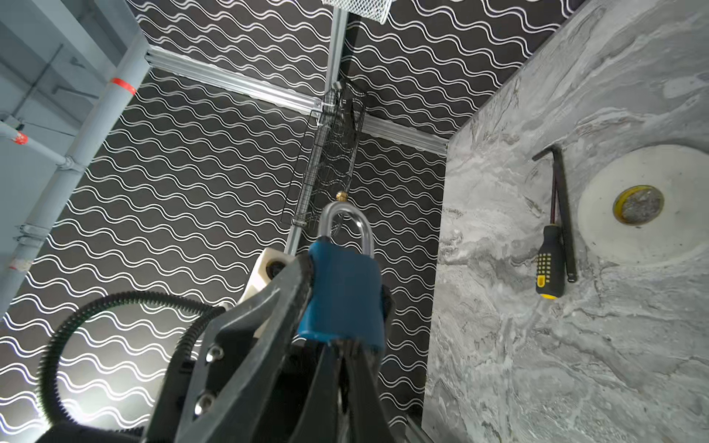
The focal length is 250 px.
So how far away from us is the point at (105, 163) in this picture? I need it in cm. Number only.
63.6
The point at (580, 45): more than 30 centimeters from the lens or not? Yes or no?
Yes
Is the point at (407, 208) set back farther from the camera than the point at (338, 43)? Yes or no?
Yes
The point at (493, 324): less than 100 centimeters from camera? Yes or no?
Yes
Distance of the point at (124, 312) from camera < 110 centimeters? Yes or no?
Yes
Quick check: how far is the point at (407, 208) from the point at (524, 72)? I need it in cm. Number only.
40.0
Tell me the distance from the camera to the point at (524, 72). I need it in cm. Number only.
49.3
